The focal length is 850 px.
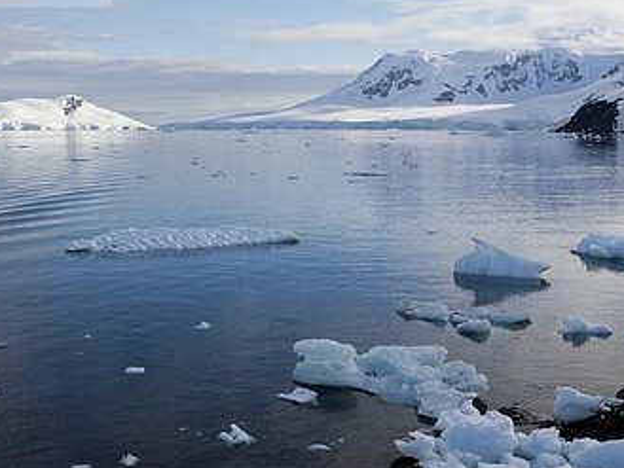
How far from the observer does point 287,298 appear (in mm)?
24108

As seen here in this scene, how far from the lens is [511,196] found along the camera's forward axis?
172 feet

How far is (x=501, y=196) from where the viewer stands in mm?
52573

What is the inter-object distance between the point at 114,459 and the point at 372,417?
4.48 metres

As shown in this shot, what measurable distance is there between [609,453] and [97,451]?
797 centimetres

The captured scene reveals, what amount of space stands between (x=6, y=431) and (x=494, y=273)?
627 inches

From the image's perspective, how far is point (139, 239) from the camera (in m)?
32.6

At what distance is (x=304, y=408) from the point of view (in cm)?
1564

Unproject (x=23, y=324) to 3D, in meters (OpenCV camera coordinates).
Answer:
(-6.99, 2.23, 21.58)

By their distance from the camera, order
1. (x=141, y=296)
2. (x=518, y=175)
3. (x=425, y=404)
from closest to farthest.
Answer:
1. (x=425, y=404)
2. (x=141, y=296)
3. (x=518, y=175)

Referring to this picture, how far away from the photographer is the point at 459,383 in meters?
16.5

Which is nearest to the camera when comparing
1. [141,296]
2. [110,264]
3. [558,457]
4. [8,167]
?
[558,457]

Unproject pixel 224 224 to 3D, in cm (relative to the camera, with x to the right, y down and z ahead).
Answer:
(-398, -43, 3996)

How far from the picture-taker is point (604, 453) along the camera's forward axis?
1210 cm

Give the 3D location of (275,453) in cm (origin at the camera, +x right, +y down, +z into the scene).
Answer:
(-56, 352, 1370)

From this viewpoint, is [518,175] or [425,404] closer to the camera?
[425,404]

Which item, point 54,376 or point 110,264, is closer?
point 54,376

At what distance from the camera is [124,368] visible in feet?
59.3

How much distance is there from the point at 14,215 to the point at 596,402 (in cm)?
3377

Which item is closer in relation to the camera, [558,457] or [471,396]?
[558,457]

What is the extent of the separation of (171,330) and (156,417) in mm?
5663

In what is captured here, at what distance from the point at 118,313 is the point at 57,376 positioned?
16.2 ft

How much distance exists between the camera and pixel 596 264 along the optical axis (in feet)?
95.0
